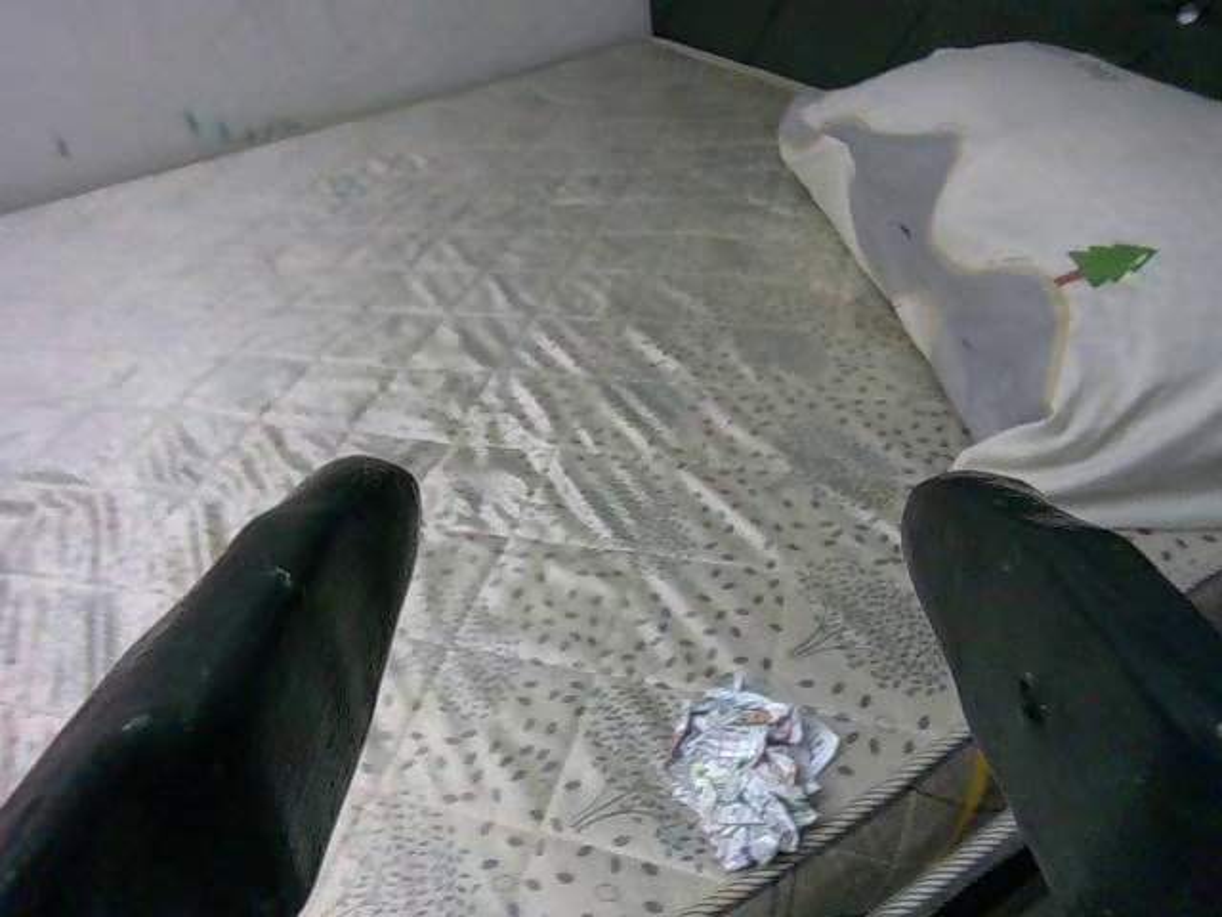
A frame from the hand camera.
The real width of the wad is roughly 7 centimetres.
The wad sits 39 centimetres from the camera.
